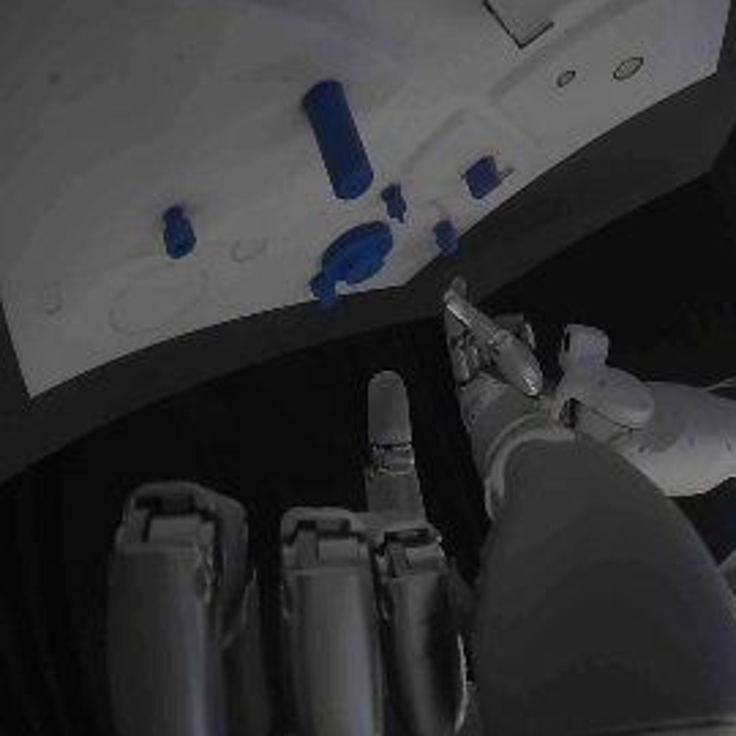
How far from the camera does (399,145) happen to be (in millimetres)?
216

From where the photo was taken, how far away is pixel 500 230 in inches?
17.95

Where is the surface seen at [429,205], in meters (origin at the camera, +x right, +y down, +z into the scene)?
(0.047, -0.112, 0.308)

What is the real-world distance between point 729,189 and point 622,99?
1675 mm

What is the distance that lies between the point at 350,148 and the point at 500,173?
19.8 cm

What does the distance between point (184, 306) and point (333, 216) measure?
0.113m

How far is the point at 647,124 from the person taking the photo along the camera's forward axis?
0.920ft

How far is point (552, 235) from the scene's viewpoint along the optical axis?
1.922 feet

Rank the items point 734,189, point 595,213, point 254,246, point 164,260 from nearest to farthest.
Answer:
1. point 164,260
2. point 254,246
3. point 595,213
4. point 734,189

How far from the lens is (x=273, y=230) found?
8.84 inches

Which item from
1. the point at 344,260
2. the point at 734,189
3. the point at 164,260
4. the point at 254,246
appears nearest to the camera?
the point at 164,260

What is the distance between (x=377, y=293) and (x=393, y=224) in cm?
15.8

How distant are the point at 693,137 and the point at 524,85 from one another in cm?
36.7

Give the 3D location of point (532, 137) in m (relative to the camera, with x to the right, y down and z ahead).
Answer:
(0.115, -0.149, 0.251)

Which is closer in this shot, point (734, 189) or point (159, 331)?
point (159, 331)

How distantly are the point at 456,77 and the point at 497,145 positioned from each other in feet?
0.281

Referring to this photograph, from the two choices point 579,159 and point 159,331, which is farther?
point 579,159

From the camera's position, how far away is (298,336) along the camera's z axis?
0.466 m

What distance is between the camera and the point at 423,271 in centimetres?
48.2

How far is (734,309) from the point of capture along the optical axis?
1.018 meters

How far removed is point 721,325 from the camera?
101.5 cm

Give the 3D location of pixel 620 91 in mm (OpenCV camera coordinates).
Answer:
(169, -180, 211)

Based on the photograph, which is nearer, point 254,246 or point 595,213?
point 254,246
